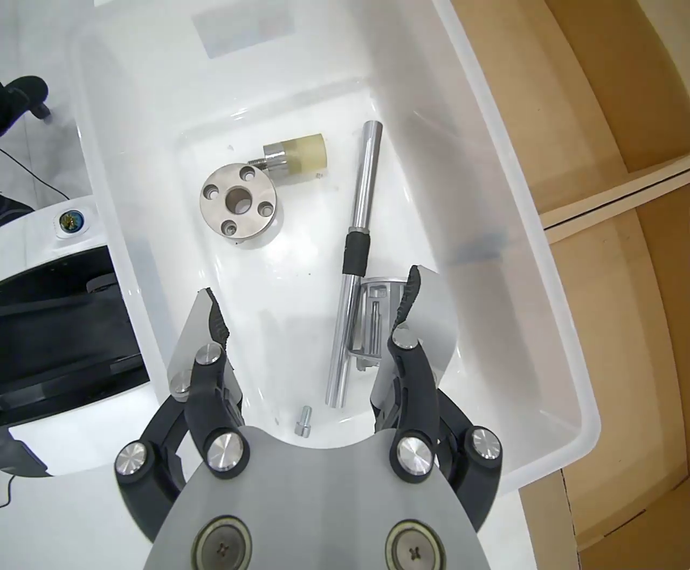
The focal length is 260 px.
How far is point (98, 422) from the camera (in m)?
0.493
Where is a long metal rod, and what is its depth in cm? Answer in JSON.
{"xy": [361, 216], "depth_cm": 20.9}
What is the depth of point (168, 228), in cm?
20.7
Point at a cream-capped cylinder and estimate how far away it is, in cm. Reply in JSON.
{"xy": [296, 154], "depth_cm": 19.4}
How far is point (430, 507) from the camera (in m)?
0.051
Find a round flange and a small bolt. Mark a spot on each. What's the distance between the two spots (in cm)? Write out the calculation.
Round flange: at (238, 202), depth ≈ 19.5 cm
Small bolt: at (303, 421), depth ≈ 20.7 cm
Gap across the image ≈ 18.0 cm
Depth gap = 20.7 - 19.5 = 1.2 cm
Distance = √(gap across the image² + depth gap²) = √(18.0² + 1.2²) = 18.0 cm
